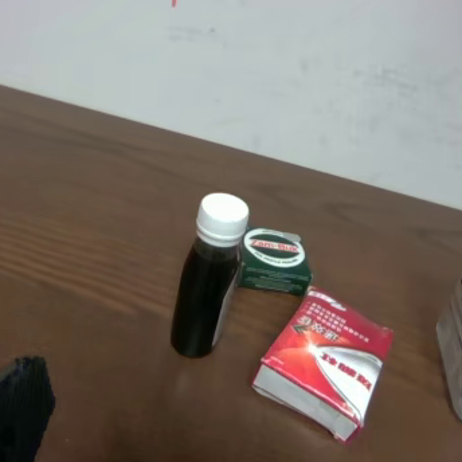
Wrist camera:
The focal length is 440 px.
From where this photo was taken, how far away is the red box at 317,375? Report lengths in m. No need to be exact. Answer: Roughly 0.27 m
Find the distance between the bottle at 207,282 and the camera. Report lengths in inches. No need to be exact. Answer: Roughly 10 in
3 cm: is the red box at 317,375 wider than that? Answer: Yes
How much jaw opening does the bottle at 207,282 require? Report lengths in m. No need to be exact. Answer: Roughly 0.03 m
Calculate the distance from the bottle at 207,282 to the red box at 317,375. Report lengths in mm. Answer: Roughly 89 mm
